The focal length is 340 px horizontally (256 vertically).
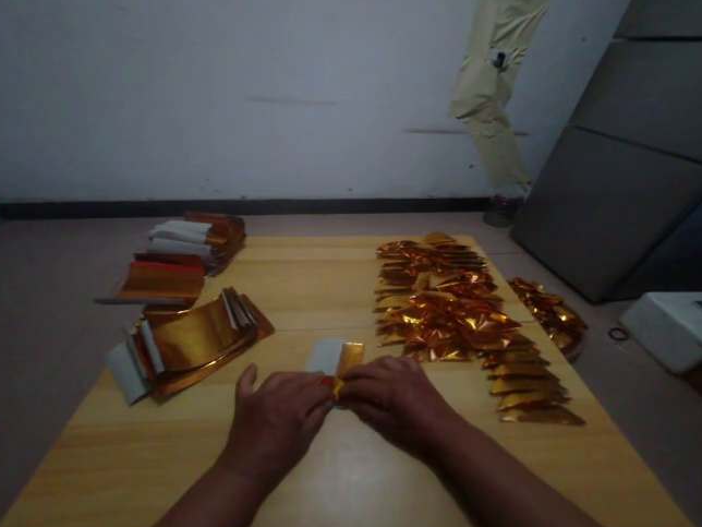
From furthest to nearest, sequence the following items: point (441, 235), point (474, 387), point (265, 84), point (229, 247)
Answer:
point (265, 84)
point (441, 235)
point (229, 247)
point (474, 387)

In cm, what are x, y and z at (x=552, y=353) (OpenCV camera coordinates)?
(28.1, 16.5, 49.5)

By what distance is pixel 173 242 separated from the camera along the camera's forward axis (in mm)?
580

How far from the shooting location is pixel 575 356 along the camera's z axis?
107.3cm

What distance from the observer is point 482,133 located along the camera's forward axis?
1523 millimetres

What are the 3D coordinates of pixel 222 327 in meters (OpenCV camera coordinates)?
(-0.173, 0.113, 0.497)

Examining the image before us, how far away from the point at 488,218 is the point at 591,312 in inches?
29.94

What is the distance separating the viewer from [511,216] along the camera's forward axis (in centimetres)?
174.1

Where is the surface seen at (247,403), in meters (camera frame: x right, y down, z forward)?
(-0.103, 0.185, 0.384)

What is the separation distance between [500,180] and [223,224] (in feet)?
5.368

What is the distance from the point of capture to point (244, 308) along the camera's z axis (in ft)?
1.642

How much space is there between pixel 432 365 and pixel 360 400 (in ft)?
0.406

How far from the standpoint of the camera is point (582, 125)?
1087 millimetres

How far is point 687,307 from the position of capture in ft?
3.555

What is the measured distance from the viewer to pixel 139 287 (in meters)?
0.605

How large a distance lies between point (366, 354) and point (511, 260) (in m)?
1.273

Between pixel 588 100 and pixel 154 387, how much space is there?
1529mm

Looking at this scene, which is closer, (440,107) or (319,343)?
(319,343)

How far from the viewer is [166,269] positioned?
591 mm

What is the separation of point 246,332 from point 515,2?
168.9cm

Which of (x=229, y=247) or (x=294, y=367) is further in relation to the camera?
(x=229, y=247)

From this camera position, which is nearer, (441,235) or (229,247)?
(229,247)

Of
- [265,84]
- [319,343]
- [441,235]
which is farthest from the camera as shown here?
[265,84]
